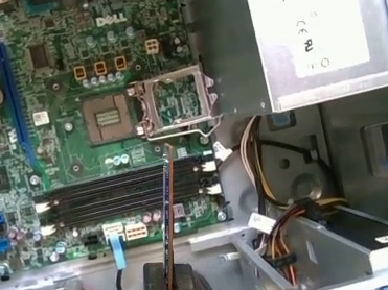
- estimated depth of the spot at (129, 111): 36 centimeters
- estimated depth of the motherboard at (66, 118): 36 centimeters
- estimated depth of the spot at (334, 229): 31 centimeters
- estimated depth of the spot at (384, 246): 26 centimeters
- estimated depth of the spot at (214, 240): 39 centimeters
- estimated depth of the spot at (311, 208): 34 centimeters
